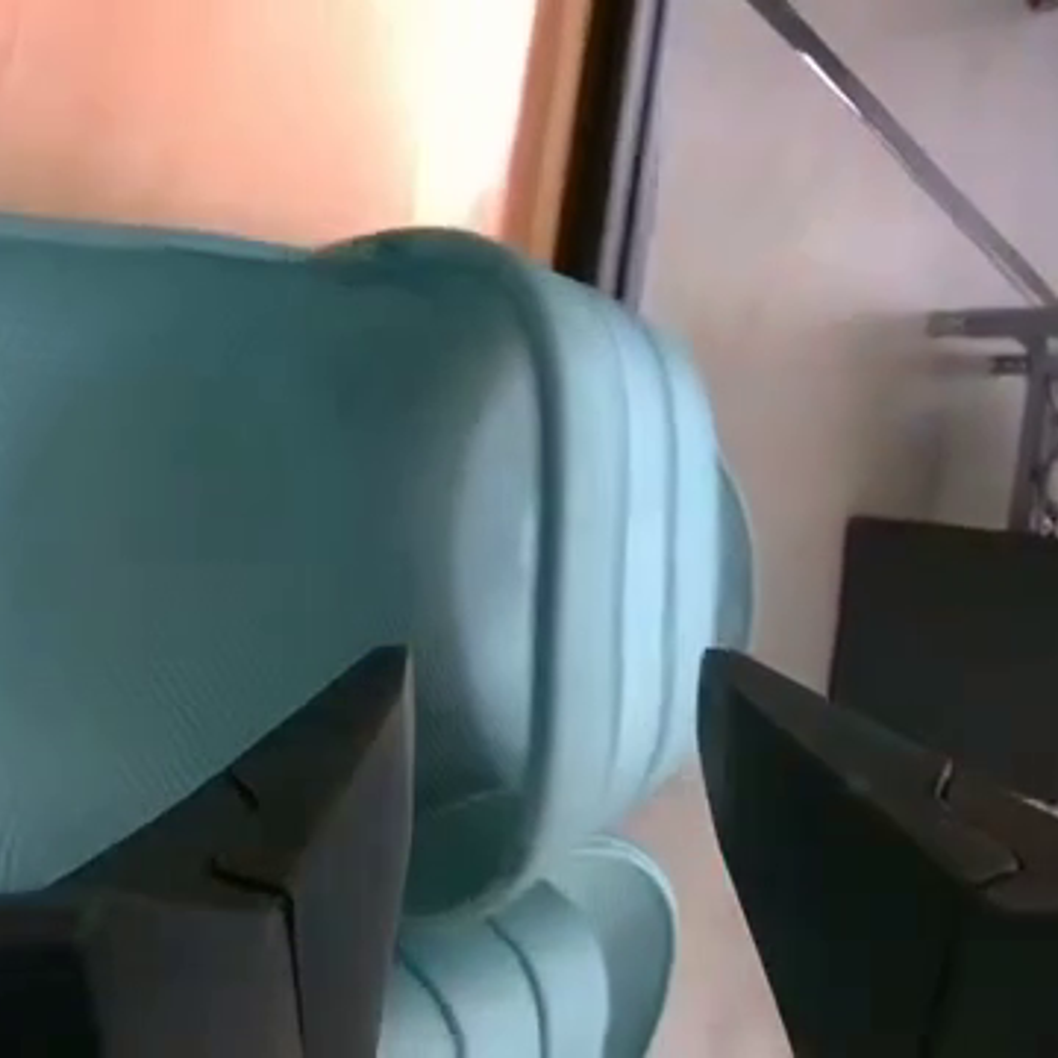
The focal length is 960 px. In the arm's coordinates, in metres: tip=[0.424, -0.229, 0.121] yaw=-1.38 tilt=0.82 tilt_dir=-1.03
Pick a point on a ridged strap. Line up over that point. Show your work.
Ridged strap: at (568, 559)
Spot straight below the gripper: (304, 613)
Error right in the picture ≈ 0.024 m
Error up in the picture ≈ 0.009 m
Picture right, in the arm's axes = (cos(yaw), sin(yaw)) = (cos(-1.38), sin(-1.38)) = (0.190, -0.982)
Picture up, in the arm's axes = (-sin(yaw), cos(yaw)) = (0.982, 0.190)
Move = error right × picture right + error up × picture up = 0.024 × (0.190, -0.982) + 0.009 × (0.982, 0.190) = (0.013, -0.022) m
Goal = tip + move = (0.424, -0.229) + (0.013, -0.022) = (0.437, -0.251) m
Distance to move = √(0.013² + (-0.022)²) = 0.026 m
Lined up already (within 0.02 m)? 0.026 ≥ 0.02, so no
